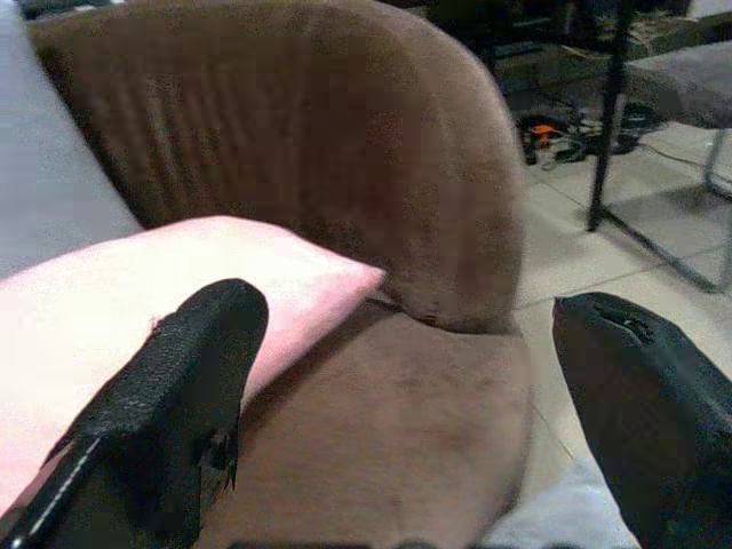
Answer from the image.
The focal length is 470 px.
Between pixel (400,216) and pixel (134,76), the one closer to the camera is pixel (400,216).
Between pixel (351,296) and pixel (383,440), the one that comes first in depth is pixel (383,440).
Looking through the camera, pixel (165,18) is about 0.65m away.
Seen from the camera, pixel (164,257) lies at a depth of 0.48m.
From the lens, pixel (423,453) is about 0.41m away.
